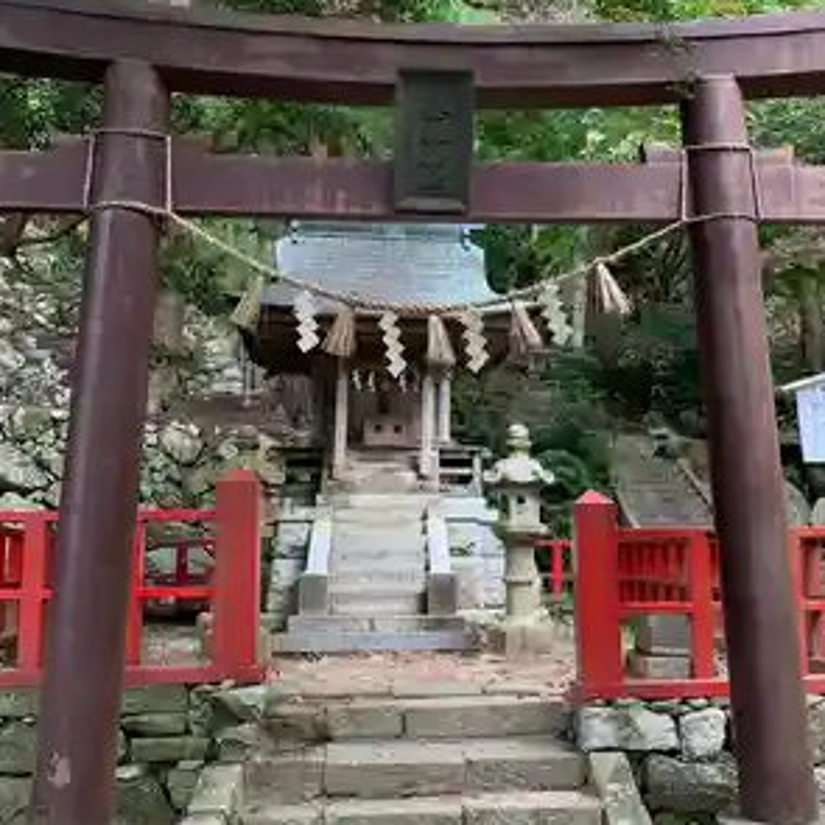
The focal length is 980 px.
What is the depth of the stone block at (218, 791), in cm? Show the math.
Endpoints: (191, 792), (244, 792)
Physical size ≈ 26.1 cm
Size in the image = 244 − 191 = 53 px
Distance from the camera = focal length × physical size / size in the image = 980 × 26.1 / 53 = 482.6 cm
